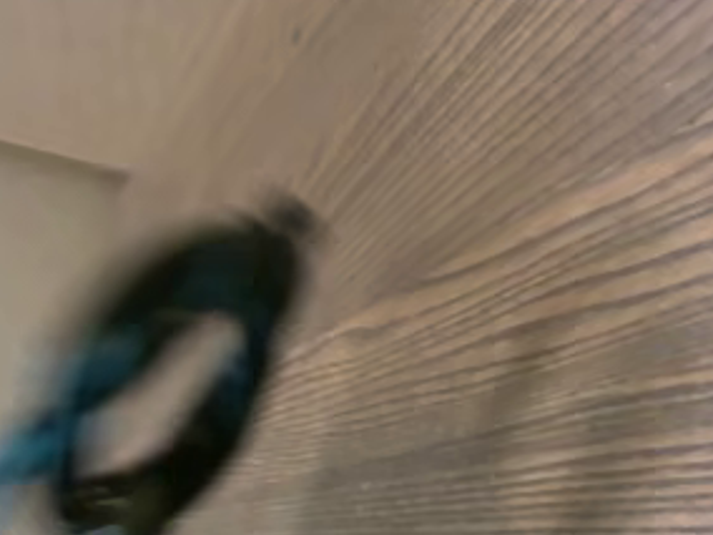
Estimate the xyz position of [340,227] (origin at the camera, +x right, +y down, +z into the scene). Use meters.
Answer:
(-0.009, -0.021, 0.443)

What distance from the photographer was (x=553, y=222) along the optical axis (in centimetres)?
28.6

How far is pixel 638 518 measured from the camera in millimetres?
230

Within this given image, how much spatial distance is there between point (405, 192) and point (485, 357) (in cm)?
10.8

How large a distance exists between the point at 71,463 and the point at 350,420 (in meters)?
0.227

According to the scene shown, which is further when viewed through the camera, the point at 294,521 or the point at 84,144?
the point at 84,144

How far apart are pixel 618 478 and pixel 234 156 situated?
46.6cm

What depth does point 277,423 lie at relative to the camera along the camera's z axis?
0.475 meters

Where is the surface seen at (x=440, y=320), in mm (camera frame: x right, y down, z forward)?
(35, 22, 339)

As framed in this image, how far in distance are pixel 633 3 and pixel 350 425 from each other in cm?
22.4

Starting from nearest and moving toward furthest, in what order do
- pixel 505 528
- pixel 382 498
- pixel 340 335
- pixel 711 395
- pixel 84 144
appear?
pixel 711 395, pixel 505 528, pixel 382 498, pixel 340 335, pixel 84 144

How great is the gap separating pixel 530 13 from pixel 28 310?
872mm

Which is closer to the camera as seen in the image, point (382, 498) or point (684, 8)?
point (684, 8)

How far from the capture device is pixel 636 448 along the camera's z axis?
0.235 metres

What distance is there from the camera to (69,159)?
1.094m

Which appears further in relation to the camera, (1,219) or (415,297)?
(1,219)

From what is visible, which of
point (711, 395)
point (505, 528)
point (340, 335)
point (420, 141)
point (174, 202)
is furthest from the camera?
point (174, 202)

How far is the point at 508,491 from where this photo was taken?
28.1cm

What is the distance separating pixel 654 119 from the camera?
25.2cm

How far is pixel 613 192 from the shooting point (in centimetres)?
26.2

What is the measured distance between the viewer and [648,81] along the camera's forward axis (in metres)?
0.257

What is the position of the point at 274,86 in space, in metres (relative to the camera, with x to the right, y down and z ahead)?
(-0.058, -0.128, 0.582)

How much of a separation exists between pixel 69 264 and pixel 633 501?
3.136ft
